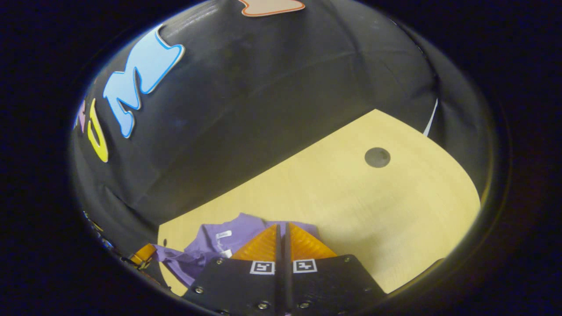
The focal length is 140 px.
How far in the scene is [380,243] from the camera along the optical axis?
0.137 metres

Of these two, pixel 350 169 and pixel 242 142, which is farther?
pixel 242 142

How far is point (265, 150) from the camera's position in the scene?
0.351 m

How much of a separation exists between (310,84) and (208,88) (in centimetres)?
21.6

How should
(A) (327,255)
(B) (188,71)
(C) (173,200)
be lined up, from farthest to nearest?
(C) (173,200)
(B) (188,71)
(A) (327,255)

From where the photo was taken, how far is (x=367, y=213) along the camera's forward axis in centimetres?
18.6

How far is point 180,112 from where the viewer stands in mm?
239

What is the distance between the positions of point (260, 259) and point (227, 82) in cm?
31.1

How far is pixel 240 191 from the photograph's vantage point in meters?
0.371

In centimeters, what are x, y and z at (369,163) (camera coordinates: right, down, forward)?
(18.1, 0.4, 24.8)

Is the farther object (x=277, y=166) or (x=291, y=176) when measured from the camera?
(x=277, y=166)

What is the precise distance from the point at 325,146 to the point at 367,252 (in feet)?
0.935

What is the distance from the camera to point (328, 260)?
6.3cm

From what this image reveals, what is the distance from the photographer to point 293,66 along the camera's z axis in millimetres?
225

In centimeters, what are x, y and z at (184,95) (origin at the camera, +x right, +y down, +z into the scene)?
(-20.9, -16.0, 21.6)

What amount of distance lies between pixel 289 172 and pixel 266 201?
9.7 centimetres

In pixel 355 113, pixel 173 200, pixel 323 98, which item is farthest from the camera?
pixel 173 200

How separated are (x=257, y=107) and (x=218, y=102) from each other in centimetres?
8.6

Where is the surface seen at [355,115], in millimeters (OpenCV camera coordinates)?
(207, -146, 332)

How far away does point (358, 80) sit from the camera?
10.18 inches

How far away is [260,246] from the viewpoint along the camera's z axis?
0.309 feet

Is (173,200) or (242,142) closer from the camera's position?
(242,142)
